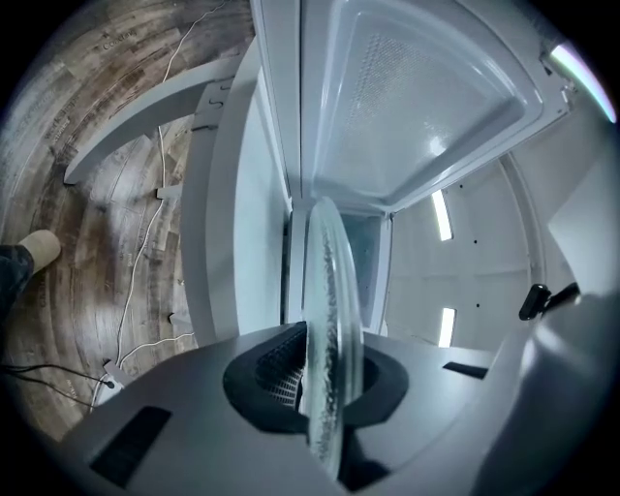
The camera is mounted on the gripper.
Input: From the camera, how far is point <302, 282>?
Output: The camera is 31.5 centimeters from point <302, 282>.
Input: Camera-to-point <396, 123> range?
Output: The camera is 10.0 centimeters from point <396, 123>.
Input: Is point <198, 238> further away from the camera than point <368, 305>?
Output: no
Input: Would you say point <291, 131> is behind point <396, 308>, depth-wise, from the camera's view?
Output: no
